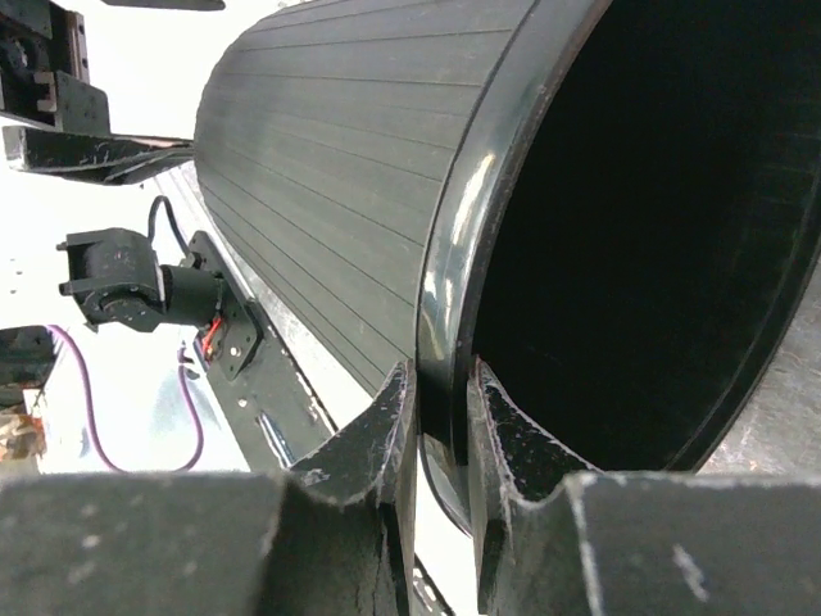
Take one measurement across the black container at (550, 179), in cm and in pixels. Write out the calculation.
Physical span ≈ 23.8 cm
Edges: (250, 263), (813, 263)
Span in pixels = 813 - 250 = 563 px
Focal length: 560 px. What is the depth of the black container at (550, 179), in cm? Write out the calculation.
Depth = focal length × physical span / span in pixels = 560 × 23.8 / 563 = 23.7 cm
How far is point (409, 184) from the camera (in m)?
0.142
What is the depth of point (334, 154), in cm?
17.5
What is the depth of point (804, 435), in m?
0.270
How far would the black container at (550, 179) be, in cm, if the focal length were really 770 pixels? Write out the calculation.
Depth = focal length × physical span / span in pixels = 770 × 23.8 / 563 = 32.6 cm
